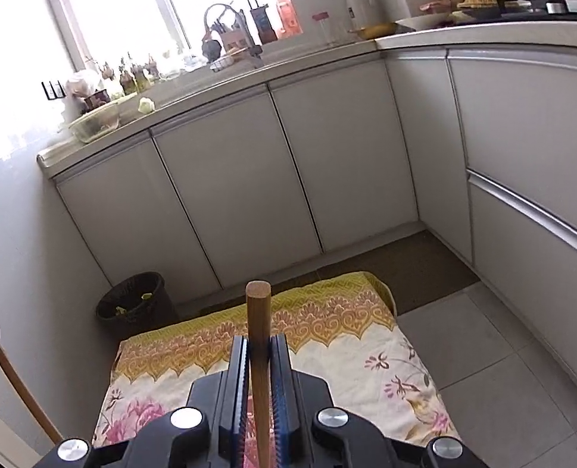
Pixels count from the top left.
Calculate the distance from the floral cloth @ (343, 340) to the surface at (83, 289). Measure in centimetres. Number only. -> 90.3
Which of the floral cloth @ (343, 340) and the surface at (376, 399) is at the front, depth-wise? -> surface at (376, 399)
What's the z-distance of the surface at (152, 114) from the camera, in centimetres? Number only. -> 105.3
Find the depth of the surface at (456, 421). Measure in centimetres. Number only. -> 71.4
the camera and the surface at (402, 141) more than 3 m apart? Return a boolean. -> False
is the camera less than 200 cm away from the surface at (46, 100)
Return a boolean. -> True
